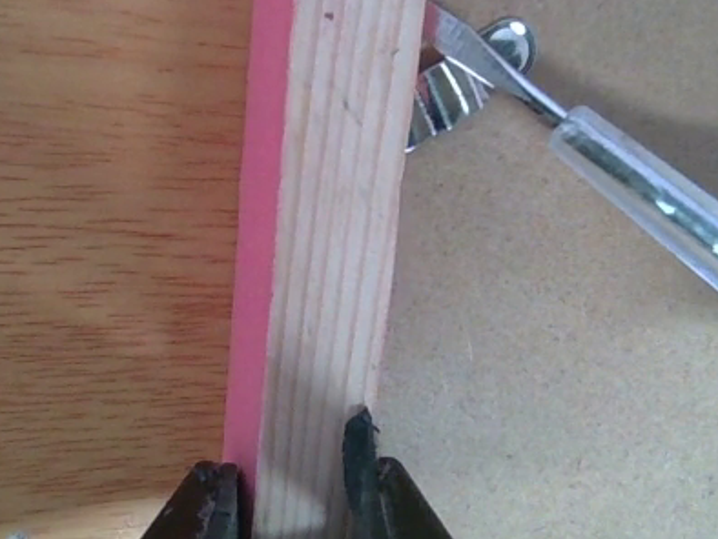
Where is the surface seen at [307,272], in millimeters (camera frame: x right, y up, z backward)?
(-6, 0, -79)

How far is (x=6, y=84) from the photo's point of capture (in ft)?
0.260

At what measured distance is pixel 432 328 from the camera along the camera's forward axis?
0.107 meters

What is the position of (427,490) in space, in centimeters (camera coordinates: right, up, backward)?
(1.1, -3.6, -11.8)

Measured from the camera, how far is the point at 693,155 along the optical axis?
112 millimetres

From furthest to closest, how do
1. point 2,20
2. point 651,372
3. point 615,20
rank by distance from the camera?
point 651,372, point 615,20, point 2,20

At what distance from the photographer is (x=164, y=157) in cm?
8.8

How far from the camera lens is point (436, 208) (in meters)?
0.100

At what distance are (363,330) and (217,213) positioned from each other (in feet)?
0.085

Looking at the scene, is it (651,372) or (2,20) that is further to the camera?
(651,372)

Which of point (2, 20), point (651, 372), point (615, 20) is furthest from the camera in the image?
point (651, 372)

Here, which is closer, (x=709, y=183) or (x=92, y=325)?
(x=92, y=325)

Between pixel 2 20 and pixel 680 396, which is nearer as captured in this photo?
pixel 2 20

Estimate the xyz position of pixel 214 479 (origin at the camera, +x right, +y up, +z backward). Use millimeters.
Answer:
(-17, -24, -82)

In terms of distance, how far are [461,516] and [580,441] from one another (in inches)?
0.93

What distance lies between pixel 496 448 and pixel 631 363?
2.7 cm

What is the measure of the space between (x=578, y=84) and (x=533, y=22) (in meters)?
0.011

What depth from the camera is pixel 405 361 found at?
0.107m

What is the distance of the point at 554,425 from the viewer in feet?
0.397

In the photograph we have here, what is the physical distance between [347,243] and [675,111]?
6.0 centimetres

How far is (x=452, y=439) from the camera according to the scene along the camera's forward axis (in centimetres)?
11.5

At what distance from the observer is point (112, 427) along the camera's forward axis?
0.096 meters
